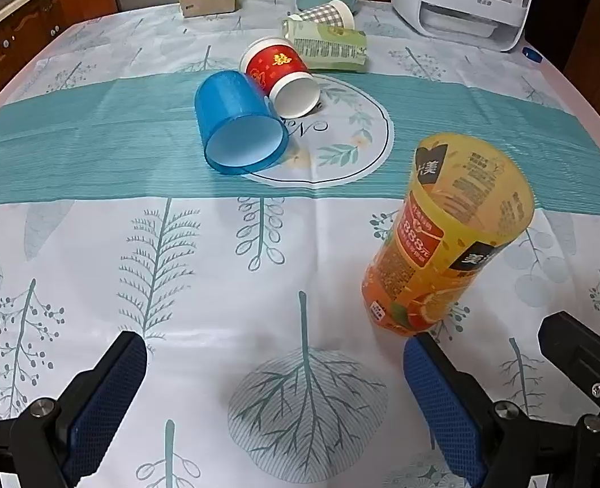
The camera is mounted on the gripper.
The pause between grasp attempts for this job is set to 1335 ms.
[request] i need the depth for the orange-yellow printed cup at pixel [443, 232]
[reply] 138 mm
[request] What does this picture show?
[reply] It shows a gripper reaching over a table with a leaf-print cloth and several colorful cups on it.
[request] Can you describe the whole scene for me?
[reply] A table covered with a white and teal plant-print cloth holds several cups. An orange-yellow printed cup stands near the dark gripper fingers, while a blue cup and a red and white paper cup lie on their sides farther back. Behind them are a green packet, a checked cup and part of a white appliance.
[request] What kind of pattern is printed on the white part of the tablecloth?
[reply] Leaves and plant sprigs
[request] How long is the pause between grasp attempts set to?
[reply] 1335 ms
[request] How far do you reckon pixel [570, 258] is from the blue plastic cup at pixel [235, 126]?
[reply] 344 mm
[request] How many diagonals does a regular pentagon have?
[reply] A regular pentagon has five diagonals.
